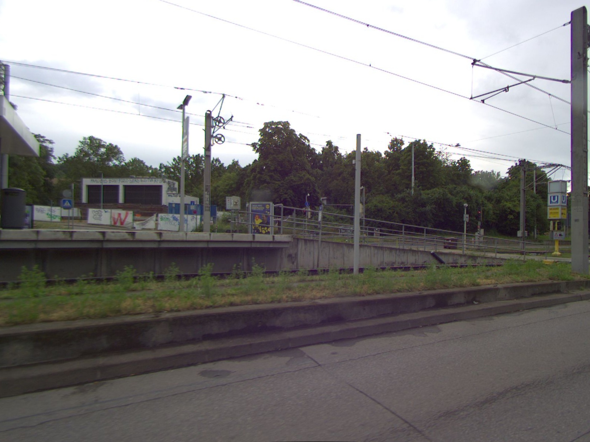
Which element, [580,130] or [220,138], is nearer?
[580,130]

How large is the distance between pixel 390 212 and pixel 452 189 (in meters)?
10.3

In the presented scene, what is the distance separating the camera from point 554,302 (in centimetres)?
720

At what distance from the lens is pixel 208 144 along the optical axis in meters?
19.9

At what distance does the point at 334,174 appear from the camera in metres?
56.3

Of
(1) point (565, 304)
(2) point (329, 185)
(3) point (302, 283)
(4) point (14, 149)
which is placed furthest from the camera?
(2) point (329, 185)

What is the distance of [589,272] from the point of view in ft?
30.7

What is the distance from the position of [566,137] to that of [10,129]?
47.9 ft

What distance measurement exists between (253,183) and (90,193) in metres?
43.2

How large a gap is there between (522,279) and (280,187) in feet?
96.2

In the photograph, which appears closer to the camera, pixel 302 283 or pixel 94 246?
pixel 302 283

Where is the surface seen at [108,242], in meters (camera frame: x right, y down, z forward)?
(-4.28, 0.47, 8.63)

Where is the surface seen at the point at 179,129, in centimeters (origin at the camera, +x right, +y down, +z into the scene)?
(-370, -284, 1195)

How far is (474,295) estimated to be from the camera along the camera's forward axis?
6733mm

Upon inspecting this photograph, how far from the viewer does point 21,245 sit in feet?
27.2

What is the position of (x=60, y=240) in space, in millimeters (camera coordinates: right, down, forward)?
(-5060, 402, 8181)

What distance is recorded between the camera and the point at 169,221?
135 ft

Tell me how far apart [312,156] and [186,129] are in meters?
52.5

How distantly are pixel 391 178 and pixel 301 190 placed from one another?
2476 cm

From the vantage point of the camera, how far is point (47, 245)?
849 centimetres

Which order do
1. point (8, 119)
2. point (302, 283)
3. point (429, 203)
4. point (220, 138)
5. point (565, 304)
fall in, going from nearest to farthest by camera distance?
point (302, 283), point (565, 304), point (8, 119), point (220, 138), point (429, 203)

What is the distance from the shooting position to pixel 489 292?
22.6 feet

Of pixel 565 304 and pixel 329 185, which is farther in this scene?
pixel 329 185
